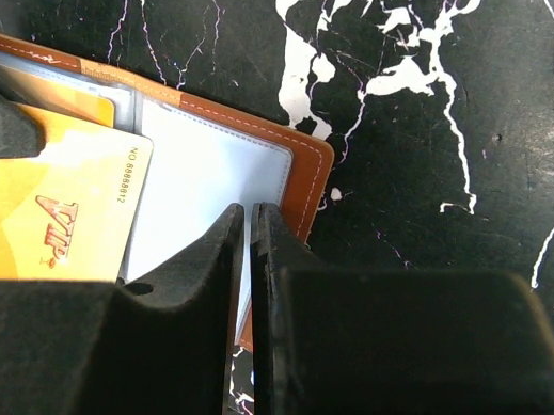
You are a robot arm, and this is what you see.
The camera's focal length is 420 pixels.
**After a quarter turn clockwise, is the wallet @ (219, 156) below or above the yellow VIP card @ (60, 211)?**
below

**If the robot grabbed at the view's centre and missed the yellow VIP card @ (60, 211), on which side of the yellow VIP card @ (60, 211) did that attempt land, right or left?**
right

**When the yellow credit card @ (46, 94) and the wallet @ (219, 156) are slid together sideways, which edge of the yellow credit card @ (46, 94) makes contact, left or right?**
right

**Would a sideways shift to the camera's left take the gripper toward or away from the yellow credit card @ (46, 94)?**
toward

